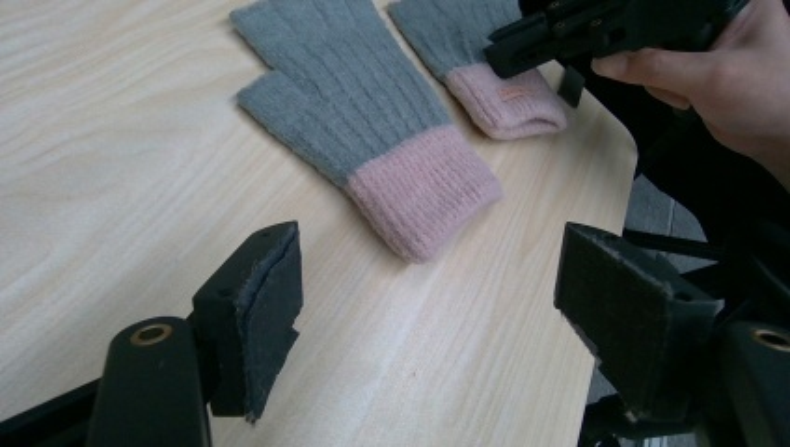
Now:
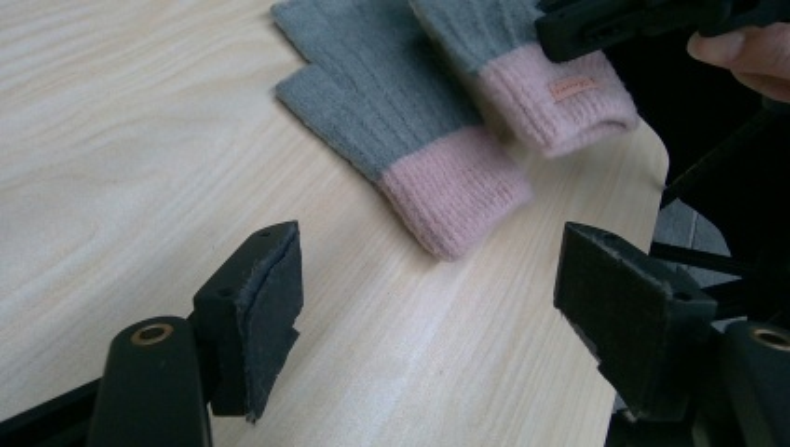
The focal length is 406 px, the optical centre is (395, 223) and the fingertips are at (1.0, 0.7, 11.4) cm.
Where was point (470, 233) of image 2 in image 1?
[438, 235]
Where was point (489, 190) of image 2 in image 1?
[456, 191]
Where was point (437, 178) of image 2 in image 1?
[404, 181]
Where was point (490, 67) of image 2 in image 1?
[455, 72]
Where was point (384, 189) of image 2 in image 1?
[351, 193]
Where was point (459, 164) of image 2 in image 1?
[426, 166]
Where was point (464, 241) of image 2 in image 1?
[433, 242]
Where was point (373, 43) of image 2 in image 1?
[337, 47]
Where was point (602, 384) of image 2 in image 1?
[576, 377]
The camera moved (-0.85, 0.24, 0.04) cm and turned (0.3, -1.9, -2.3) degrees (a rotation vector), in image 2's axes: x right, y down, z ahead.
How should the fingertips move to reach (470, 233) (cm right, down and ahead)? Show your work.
Same point in image 1: (438, 235)
Lens distortion: small
With the camera's turn undone = (438, 235) rotated by (-0.3, 1.9, 2.3) degrees = (451, 239)
Disparity in x = 451 - 470 = -19 px
Pixels from centre = 451 - 395 = 56 px
Depth = (focal length · move right - pixels from centre · move ahead) / disparity = (406 · (-0.85) - 56 · 0.04) / (-19) = (-345.1 - 2.24) / (-19) = -347.34 / (-19) = 18.3 cm
Right of the camera = (x - centre x) · depth / focal length = (470 - 395) · 18.3 / 406 = 3.4 cm
Down from the camera = (y - centre y) · depth / focal length = (233 - 223) · 18.3 / 406 = 0.5 cm
From the fingertips = (right, down, depth) - fingertips = (3.4, 0.5, 18.3) - (1.0, 0.7, 11.4) = (2.4, -0.2, 6.9) cm
Between the fingers? no
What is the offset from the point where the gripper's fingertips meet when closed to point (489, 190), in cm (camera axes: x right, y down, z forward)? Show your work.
Same point in image 1: (456, 191)
Lens distortion: small
With the camera's turn undone = (456, 191) rotated by (-0.3, 1.9, 2.3) degrees = (471, 196)
Disparity in x = 471 - 489 = -18 px
Pixels from centre = 471 - 395 = 76 px
Depth = (focal length · move right - pixels from centre · move ahead) / disparity = (406 · (-0.85) - 76 · 0.04) / (-18) = (-345.1 - 3.04) / (-18) = -348.14 / (-18) = 19.3 cm
Right of the camera = (x - centre x) · depth / focal length = (489 - 395) · 19.3 / 406 = 4.5 cm
Down from the camera = (y - centre y) · depth / focal length = (190 - 223) · 19.3 / 406 = -1.6 cm
From the fingertips = (right, down, depth) - fingertips = (4.5, -1.6, 19.3) - (1.0, 0.7, 11.4) = (3.5, -2.3, 7.9) cm
Between the fingers? no
